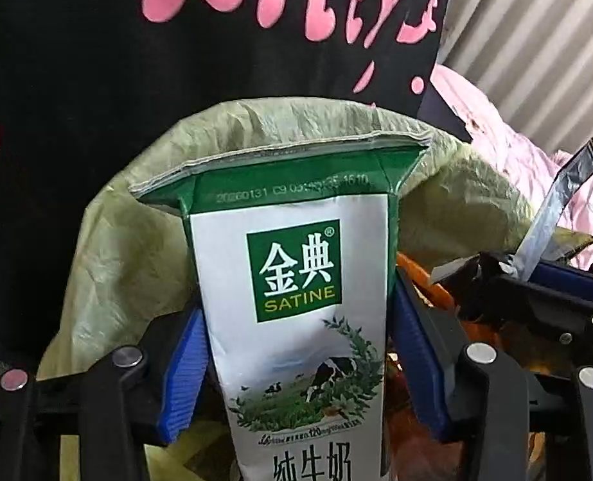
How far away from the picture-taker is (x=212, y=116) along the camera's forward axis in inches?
5.77

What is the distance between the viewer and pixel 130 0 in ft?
0.367

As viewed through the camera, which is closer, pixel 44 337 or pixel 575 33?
pixel 44 337

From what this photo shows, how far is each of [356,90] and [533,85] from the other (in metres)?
1.612

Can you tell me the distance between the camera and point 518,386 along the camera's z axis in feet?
0.225

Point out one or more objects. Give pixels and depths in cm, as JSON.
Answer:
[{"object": "green-and-white milk carton", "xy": [297, 264], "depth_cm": 10.2}, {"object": "yellow-green bag", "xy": [125, 239], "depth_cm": 11.9}]

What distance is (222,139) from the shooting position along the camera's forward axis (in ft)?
0.489

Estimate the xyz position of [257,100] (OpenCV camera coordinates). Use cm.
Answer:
(-1.7, -5.9, 16.0)

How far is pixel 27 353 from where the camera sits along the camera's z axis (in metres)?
0.169

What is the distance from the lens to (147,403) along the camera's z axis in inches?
2.85

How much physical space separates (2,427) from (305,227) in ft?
0.284

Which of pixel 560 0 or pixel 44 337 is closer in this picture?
pixel 44 337

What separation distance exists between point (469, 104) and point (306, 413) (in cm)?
120.6

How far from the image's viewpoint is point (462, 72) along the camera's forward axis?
5.461ft

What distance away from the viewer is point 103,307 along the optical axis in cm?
11.0

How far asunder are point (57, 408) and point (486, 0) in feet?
6.378

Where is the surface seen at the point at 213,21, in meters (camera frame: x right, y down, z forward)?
(-0.036, -0.093, 0.147)
